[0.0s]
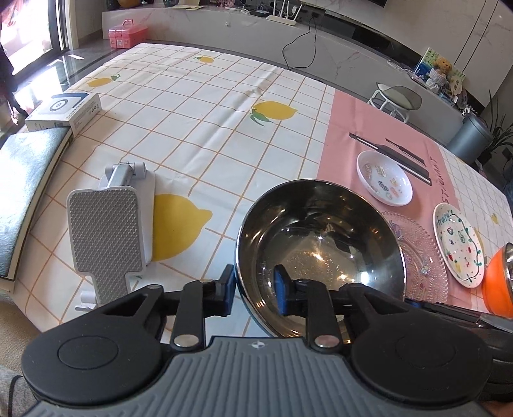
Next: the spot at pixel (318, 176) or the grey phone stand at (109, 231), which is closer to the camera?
grey phone stand at (109, 231)
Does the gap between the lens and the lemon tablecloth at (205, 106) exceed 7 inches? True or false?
true
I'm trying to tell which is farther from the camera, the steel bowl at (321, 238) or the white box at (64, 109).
white box
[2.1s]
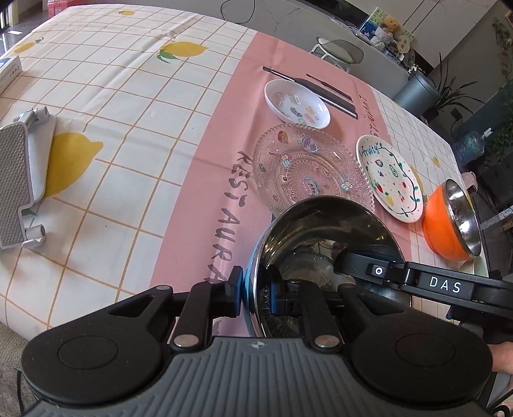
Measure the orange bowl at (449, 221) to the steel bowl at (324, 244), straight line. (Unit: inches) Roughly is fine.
8
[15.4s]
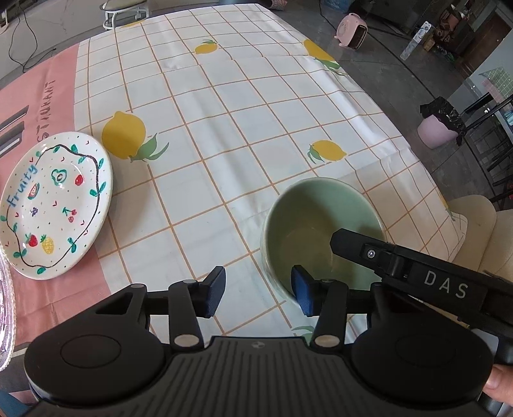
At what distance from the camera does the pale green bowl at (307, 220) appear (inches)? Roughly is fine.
7
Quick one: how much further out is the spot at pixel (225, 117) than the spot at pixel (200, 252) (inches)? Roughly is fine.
2
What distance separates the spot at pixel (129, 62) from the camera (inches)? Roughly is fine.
9
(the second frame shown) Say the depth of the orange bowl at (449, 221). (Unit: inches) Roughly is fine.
9
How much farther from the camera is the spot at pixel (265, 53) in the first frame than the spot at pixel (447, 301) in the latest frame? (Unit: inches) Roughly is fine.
50
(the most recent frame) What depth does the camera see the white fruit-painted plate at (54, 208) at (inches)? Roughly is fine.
6
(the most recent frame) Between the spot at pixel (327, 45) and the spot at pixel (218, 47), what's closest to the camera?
spot at pixel (218, 47)
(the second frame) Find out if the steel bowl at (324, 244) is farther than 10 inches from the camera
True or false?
false
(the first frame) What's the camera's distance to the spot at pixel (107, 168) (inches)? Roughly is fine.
8
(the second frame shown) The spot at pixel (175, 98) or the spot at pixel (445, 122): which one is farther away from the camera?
spot at pixel (445, 122)
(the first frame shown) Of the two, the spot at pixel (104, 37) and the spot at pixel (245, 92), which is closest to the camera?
spot at pixel (245, 92)
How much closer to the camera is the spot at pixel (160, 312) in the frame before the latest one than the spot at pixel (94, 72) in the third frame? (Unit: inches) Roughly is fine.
6
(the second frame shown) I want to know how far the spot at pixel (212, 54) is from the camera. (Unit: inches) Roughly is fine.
11
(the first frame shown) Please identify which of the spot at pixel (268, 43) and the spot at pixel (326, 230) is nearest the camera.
spot at pixel (326, 230)
